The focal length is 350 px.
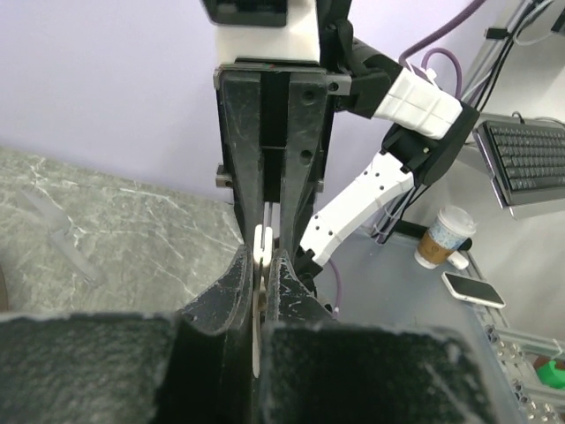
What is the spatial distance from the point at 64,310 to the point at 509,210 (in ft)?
2.262

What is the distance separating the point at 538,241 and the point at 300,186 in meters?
1.074

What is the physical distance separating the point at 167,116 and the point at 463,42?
1.942 ft

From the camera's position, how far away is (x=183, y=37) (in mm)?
624

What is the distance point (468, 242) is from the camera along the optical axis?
2.977 feet

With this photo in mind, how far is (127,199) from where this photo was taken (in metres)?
0.714

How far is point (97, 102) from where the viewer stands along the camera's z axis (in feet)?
2.300

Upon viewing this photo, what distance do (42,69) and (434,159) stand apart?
28.70 inches

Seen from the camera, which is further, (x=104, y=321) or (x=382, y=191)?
(x=382, y=191)

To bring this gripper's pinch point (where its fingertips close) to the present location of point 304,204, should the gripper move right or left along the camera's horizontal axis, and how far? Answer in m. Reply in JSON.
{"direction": "right", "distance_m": 0.019}

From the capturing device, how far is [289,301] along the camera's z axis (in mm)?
88

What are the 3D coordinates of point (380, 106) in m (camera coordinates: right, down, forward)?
(0.101, -0.109, 0.349)

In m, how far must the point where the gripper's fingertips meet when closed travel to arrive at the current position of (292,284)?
0.050

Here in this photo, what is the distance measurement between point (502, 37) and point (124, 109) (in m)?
0.688

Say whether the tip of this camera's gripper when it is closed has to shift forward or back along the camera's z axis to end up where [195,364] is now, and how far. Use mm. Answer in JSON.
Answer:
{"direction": "back", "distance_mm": 101}

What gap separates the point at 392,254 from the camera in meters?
0.834

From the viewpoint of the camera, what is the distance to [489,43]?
0.599 meters

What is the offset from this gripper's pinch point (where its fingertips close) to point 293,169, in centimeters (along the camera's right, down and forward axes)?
(1.3, -4.3, 4.6)

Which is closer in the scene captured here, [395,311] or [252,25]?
[252,25]

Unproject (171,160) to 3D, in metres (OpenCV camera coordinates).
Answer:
(-0.248, -0.122, 0.780)

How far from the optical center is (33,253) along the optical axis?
55.7cm

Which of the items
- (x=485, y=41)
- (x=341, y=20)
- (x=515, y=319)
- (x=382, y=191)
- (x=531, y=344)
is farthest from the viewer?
(x=515, y=319)

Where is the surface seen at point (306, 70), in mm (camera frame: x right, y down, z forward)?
(14, -79, 190)

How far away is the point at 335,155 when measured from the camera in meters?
0.775

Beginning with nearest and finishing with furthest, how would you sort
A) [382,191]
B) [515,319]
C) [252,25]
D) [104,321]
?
[104,321] → [252,25] → [382,191] → [515,319]

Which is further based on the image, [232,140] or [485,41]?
[485,41]

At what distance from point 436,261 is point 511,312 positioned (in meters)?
0.585
